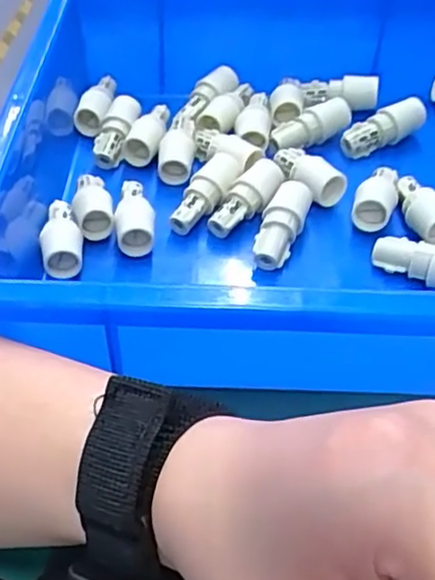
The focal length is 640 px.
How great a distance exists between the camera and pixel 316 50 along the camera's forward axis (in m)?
0.490

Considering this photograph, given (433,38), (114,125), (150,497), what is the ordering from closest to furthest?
1. (150,497)
2. (114,125)
3. (433,38)

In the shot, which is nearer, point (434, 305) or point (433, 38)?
point (434, 305)

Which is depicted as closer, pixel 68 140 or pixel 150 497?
pixel 150 497

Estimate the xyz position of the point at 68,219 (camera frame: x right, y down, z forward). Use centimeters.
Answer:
(-8.2, -3.9, 35.3)

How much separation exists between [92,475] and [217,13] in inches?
14.51

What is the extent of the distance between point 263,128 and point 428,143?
0.109 metres

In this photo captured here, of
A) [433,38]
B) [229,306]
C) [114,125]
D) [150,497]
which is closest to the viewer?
[150,497]

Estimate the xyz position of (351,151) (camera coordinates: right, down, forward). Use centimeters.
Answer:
(8.4, -8.7, 43.0)

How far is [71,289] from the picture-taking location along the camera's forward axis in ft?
0.781

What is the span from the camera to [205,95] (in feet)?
1.444

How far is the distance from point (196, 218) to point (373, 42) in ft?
0.685

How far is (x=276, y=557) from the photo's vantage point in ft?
0.432

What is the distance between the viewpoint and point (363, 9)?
1.472 feet

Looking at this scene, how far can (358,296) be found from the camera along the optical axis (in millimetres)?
238

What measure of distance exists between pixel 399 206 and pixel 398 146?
6.9 cm

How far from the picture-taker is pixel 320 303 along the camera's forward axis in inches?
9.29

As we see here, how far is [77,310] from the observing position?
23.8 centimetres

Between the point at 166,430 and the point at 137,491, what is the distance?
0.019 m

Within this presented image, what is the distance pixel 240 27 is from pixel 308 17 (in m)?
0.047

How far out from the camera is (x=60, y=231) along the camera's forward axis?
13.68 inches

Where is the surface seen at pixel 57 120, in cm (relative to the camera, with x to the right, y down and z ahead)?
(-10.8, -11.3, 43.5)
